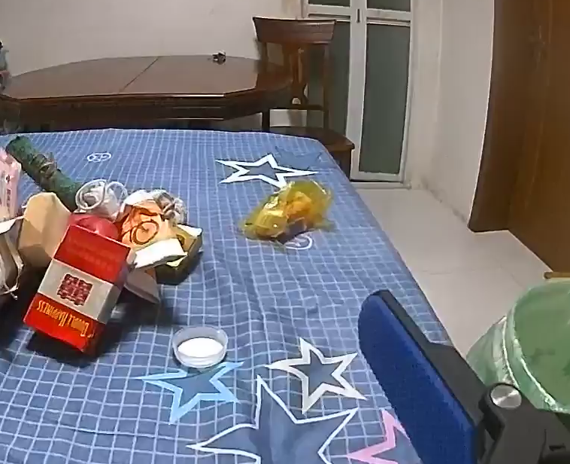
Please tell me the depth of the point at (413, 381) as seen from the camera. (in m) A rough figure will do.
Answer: 0.1 meters.
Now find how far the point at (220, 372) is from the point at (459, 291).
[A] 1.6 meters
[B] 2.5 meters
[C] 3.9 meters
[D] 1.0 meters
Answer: A
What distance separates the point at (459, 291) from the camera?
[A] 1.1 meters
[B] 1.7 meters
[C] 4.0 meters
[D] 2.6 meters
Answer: B
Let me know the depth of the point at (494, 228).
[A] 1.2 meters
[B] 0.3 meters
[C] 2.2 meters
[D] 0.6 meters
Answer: C
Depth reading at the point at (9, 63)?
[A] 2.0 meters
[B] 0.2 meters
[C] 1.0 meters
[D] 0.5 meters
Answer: A
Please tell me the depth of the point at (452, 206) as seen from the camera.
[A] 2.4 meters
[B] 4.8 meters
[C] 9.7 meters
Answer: A
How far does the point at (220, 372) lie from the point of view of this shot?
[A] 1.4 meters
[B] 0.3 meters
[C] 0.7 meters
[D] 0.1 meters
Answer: B
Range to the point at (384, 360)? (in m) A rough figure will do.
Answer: 0.1 meters.
